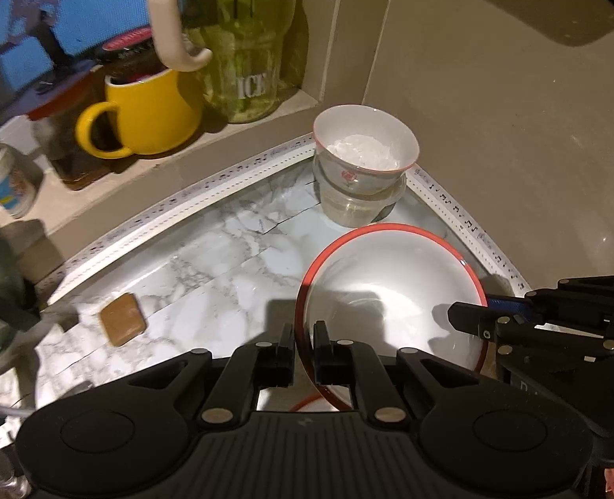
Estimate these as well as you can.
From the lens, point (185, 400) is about 7 centimetres away.
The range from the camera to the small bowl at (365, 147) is 34 centimetres.
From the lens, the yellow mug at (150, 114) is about 20 centimetres away.
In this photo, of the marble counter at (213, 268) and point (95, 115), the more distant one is the marble counter at (213, 268).
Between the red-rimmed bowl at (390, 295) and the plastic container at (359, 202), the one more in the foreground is the red-rimmed bowl.
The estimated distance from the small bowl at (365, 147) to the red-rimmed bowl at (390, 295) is 21 centimetres.
